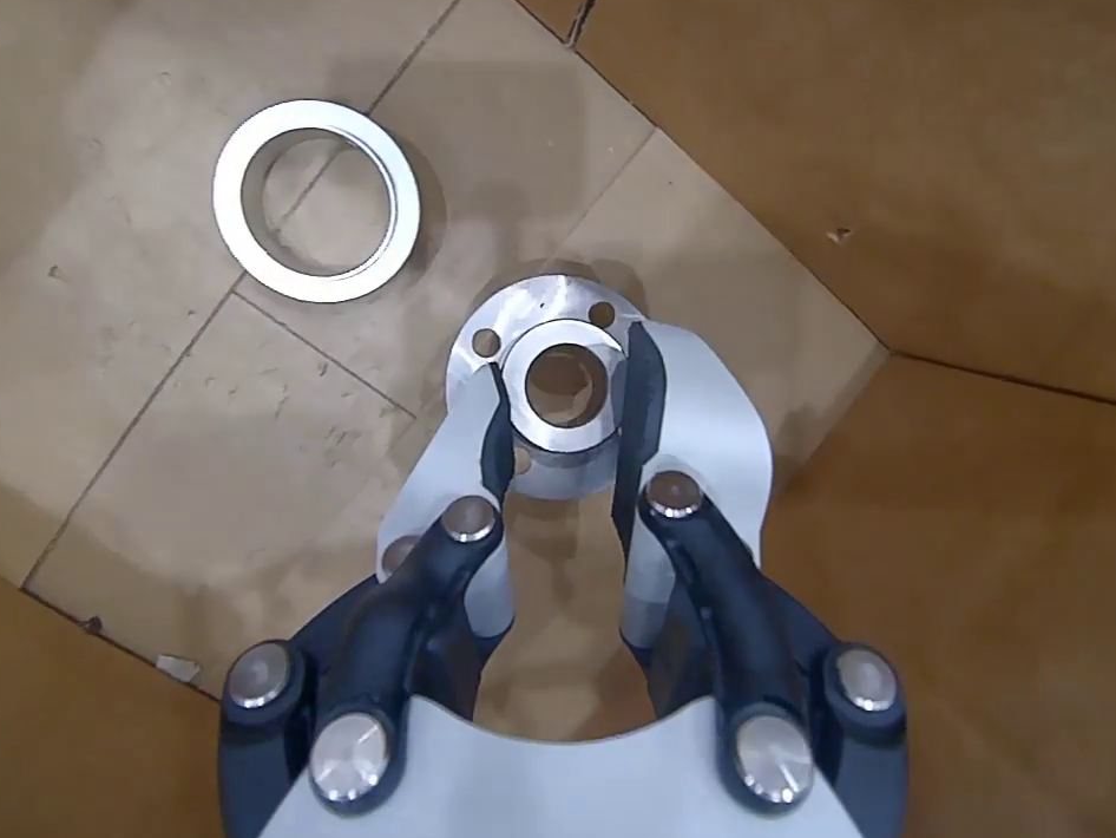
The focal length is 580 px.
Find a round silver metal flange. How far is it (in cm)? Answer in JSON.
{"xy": [277, 128], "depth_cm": 14.8}
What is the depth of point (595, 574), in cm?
19.4
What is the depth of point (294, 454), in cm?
17.3
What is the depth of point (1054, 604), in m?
0.11
